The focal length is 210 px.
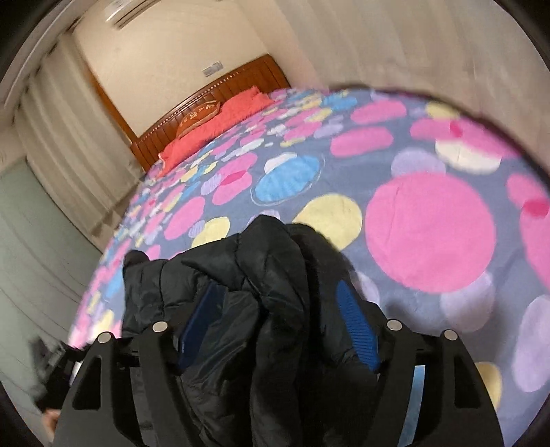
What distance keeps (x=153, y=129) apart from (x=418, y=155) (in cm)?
190.2

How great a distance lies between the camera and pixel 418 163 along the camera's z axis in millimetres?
251

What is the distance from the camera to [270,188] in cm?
40.5

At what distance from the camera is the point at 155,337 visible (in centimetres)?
6.1

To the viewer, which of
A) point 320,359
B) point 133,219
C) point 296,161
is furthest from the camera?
point 133,219

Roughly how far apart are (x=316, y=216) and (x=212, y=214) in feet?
0.856

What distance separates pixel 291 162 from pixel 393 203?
0.851 ft

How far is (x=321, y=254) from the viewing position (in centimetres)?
19.7

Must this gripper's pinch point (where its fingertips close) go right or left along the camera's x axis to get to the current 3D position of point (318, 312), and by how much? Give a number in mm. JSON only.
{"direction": "right", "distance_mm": 30}

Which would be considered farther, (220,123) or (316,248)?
(220,123)

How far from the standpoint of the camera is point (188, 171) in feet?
2.907

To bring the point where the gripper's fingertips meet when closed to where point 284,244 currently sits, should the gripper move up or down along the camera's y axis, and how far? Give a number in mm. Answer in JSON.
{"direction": "up", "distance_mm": 24}

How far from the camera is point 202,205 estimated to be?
1.705 ft

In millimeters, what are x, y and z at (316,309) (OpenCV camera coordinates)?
(29, 61, 154)

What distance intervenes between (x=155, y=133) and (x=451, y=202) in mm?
1960

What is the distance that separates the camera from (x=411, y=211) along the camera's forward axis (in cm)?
21.1

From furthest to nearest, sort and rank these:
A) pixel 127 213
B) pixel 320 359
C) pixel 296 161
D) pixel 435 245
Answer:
pixel 127 213, pixel 296 161, pixel 435 245, pixel 320 359

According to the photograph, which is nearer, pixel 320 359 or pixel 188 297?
pixel 320 359

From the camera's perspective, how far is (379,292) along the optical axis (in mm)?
178

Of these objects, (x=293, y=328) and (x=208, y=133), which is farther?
(x=208, y=133)

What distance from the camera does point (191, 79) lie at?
1.312 m

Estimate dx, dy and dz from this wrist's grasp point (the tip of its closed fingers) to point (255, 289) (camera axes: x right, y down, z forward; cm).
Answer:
(-2.0, 1.2, 4.3)

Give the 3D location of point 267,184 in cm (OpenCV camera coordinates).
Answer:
(-2.1, -9.2, 42.0)

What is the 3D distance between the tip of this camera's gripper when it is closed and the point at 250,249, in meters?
0.061

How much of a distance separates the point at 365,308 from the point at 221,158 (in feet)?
2.532

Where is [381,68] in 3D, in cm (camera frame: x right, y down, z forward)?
(27.8, -43.7, 39.5)

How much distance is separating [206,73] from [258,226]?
5.918ft
